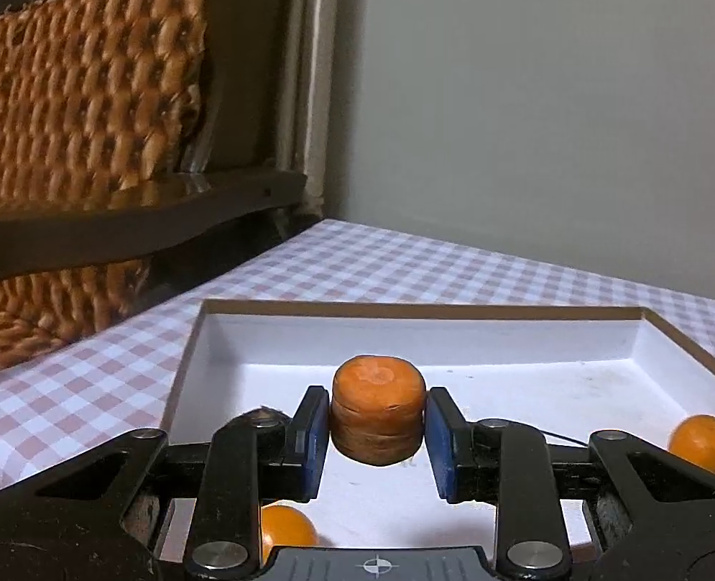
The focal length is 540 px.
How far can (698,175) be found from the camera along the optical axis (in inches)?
21.05

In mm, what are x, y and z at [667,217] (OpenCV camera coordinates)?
(372, -85, 566)

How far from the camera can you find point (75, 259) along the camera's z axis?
381mm

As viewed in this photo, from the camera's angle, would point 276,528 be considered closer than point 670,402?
Yes

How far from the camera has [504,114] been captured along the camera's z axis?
62.3cm

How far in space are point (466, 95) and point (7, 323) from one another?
72.6cm

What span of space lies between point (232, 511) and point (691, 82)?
2.152 feet

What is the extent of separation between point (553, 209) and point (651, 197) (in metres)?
0.125

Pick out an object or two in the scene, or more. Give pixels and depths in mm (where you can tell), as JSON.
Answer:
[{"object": "white tray", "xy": [420, 310], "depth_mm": 351}, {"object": "wicker chair", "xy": [41, 111], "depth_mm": 687}, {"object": "dark fruit", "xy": [263, 413]}, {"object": "short orange chunk", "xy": [378, 409], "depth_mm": 140}]

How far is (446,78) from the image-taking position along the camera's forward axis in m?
0.642

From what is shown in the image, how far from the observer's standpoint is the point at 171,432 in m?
0.213

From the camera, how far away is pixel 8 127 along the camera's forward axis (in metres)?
0.734

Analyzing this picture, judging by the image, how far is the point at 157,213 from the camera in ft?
1.513

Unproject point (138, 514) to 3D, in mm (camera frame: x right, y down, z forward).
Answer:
(-34, 35, 74)

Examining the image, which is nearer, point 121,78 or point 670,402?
point 670,402

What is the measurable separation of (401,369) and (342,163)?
2.051 ft

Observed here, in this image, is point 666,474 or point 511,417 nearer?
point 666,474

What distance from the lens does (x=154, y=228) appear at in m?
0.464
